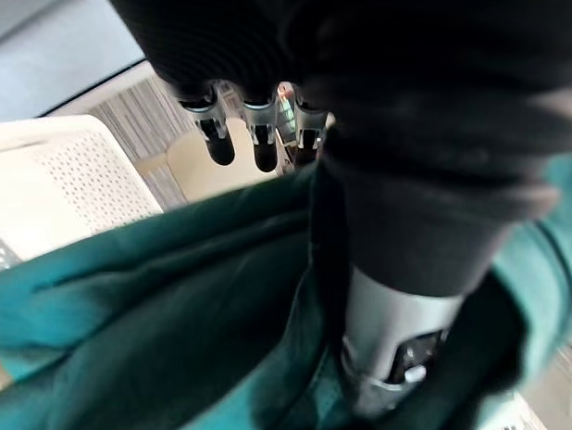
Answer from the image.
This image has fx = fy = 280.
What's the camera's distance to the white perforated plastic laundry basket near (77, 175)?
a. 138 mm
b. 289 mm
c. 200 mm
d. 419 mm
d
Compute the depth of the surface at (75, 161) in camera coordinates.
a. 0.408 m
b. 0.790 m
a
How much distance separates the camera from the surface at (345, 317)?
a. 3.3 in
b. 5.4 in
a
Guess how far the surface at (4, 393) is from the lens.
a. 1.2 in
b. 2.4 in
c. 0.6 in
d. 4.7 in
d
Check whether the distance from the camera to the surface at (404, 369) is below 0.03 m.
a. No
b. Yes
a
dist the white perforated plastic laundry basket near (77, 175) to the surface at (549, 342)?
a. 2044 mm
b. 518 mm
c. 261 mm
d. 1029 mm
b
